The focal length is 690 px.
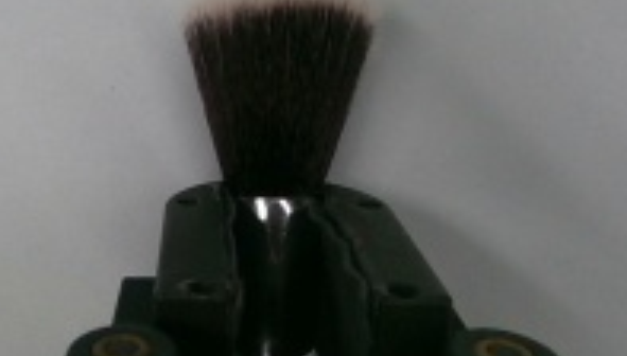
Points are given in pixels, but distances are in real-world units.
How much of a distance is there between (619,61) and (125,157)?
8.0 cm

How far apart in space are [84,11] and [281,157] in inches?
1.88

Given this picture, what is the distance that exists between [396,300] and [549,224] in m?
0.055

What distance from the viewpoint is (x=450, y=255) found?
115 millimetres

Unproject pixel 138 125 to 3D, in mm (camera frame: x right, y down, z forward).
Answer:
(-29, -9, 110)

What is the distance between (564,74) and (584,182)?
17 mm

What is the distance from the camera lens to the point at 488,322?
115mm

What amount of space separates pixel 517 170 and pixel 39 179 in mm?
77

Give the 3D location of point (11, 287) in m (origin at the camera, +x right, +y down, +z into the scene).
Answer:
(-0.050, 0.018, 0.108)

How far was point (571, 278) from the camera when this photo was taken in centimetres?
11.7

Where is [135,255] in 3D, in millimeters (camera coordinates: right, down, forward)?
(-29, 13, 110)

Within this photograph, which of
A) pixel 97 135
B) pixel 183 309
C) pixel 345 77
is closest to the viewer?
pixel 183 309

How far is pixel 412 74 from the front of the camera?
115mm

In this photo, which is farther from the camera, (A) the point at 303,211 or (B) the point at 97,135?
(B) the point at 97,135

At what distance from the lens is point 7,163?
10.8 centimetres

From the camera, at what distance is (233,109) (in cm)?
8.7

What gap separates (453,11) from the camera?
0.379 ft

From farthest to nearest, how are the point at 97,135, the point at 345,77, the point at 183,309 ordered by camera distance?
the point at 97,135 → the point at 345,77 → the point at 183,309

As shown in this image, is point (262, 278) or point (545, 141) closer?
point (262, 278)

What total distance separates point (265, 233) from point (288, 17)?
0.027 metres

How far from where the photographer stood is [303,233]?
3.39 inches

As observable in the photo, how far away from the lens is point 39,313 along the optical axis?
0.354ft

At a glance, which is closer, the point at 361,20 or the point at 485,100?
the point at 361,20
